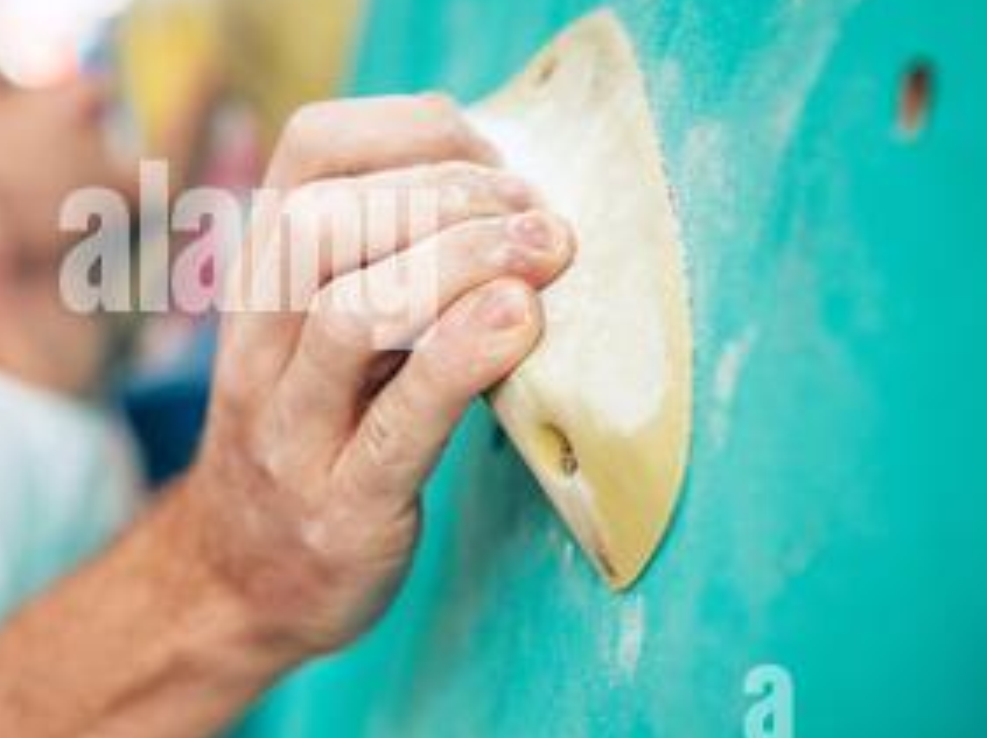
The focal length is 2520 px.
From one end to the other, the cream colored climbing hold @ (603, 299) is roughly 8.1 inches.
